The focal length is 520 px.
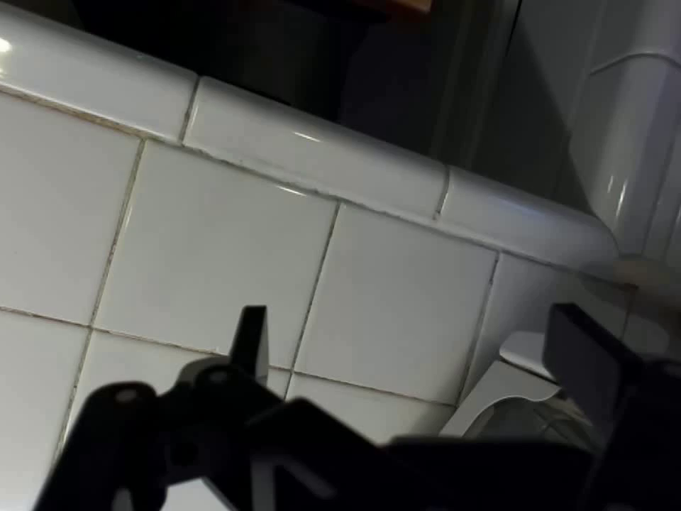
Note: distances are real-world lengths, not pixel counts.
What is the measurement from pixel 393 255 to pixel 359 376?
7.3 centimetres

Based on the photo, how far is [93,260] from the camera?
257 mm

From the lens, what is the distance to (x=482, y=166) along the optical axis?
20.57 inches

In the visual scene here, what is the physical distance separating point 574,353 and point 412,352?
0.170 m

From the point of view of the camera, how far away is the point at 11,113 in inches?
9.54

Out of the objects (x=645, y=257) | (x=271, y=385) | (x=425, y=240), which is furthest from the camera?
(x=645, y=257)

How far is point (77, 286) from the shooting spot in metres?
0.256

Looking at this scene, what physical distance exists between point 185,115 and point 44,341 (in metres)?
0.135

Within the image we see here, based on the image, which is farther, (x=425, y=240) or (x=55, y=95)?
(x=425, y=240)

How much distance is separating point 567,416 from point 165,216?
8.53 inches

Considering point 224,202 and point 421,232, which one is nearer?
point 224,202

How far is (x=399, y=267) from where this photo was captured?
30.6 centimetres

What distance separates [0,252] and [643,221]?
38.4 centimetres

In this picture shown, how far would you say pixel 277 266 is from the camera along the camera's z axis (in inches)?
11.24

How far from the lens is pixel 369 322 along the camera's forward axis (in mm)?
303

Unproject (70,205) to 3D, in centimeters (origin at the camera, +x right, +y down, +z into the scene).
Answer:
(-13.5, -2.5, 25.2)

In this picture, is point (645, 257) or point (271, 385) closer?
point (271, 385)

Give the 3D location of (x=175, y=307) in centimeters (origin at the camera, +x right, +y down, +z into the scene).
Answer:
(-8.7, 2.8, 27.1)

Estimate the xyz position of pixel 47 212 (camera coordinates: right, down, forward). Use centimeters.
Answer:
(-14.5, -2.1, 25.0)

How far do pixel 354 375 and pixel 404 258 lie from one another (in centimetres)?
7.4

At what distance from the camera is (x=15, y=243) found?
0.246 m

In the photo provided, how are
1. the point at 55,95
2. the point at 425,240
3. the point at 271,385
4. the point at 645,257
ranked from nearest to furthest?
the point at 55,95 → the point at 271,385 → the point at 425,240 → the point at 645,257

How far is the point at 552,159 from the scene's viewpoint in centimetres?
41.5
